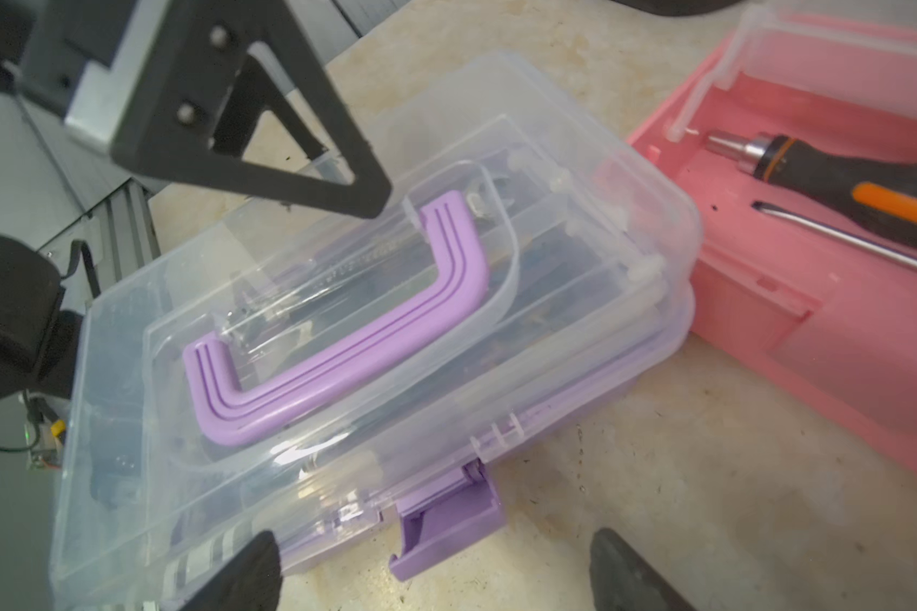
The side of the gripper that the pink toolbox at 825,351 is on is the right.
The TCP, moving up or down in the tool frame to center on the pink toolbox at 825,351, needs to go 1.7 centimeters up.
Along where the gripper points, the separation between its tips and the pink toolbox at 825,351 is 5.7 centimeters.
